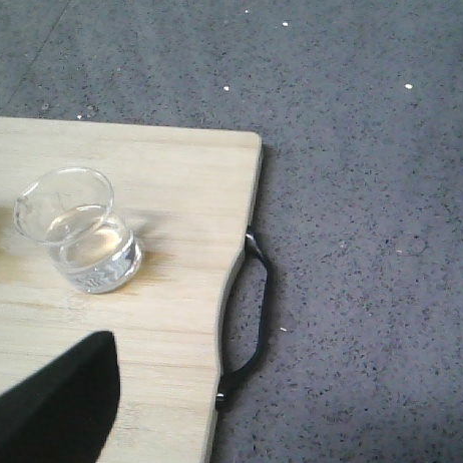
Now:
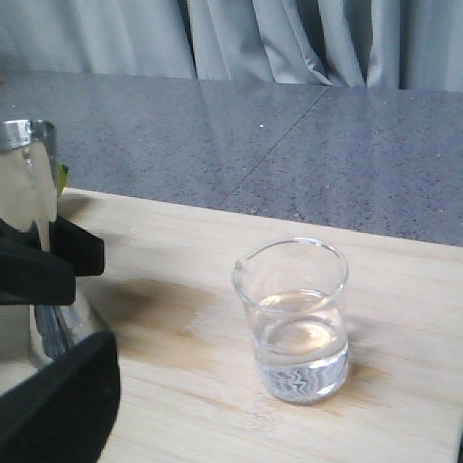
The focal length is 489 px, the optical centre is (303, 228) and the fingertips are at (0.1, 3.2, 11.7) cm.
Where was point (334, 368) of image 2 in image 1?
[127, 261]
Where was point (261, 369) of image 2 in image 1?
[65, 277]
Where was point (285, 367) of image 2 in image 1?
[82, 274]
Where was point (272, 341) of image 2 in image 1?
[67, 259]
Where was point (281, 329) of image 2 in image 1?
[74, 246]
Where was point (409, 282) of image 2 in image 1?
[190, 171]
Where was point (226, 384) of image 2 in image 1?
[42, 289]
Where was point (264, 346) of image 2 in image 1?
[61, 264]
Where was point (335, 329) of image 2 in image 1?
[121, 231]
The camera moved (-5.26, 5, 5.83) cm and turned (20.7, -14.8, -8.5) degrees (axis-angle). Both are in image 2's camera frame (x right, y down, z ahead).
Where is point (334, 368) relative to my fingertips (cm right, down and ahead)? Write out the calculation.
Same point in image 1: (127, 261)
Lens distortion: small
With the camera's turn undone = (127, 261) rotated by (-20.7, 14.8, 8.5) degrees = (236, 425)
Shift in x = 236 − 334 = -98 px
Pixels from centre = 236 − 303 = -67 px
Depth = (focal length × move right − pixels from centre × move ahead) ÷ shift = (489 × (-5.26) − (-67) × 5.83) ÷ (-98) = (-2572.14 − (-390.61)) ÷ (-98) = -2181.53 ÷ (-98) = 22.3 cm
Right of the camera = (x − centre x) × depth ÷ focal length = (334 − 303) × 22.3 ÷ 489 = 1.4 cm
Down from the camera = (y − centre y) × depth ÷ focal length = (368 − 228) × 22.3 ÷ 489 = 6.4 cm
From the fingertips = (right, down, depth) − fingertips = (1.4, 6.4, 22.3) − (0.1, 3.2, 11.7) = (1.3, 3.2, 10.6) cm
Between the fingers? no
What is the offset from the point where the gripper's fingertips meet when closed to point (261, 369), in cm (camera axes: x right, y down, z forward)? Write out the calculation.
Same point in image 1: (65, 277)
Lens distortion: small
With the camera's turn undone = (65, 277) rotated by (-20.7, 14.8, 8.5) degrees = (176, 429)
Shift in x = 176 − 261 = -85 px
Pixels from centre = 176 − 303 = -127 px
Depth = (focal length × move right − pixels from centre × move ahead) ÷ shift = (489 × (-5.26) − (-127) × 5.83) ÷ (-85) = (-2572.14 − (-740.41)) ÷ (-85) = -1831.73 ÷ (-85) = 21.5 cm
Right of the camera = (x − centre x) × depth ÷ focal length = (261 − 303) × 21.5 ÷ 489 = -1.8 cm
Down from the camera = (y − centre y) × depth ÷ focal length = (369 − 228) × 21.5 ÷ 489 = 6.2 cm
From the fingertips = (right, down, depth) − fingertips = (-1.8, 6.2, 21.5) − (0.1, 3.2, 11.7) = (-1.9, 3.0, 9.8) cm
Between the fingers? no
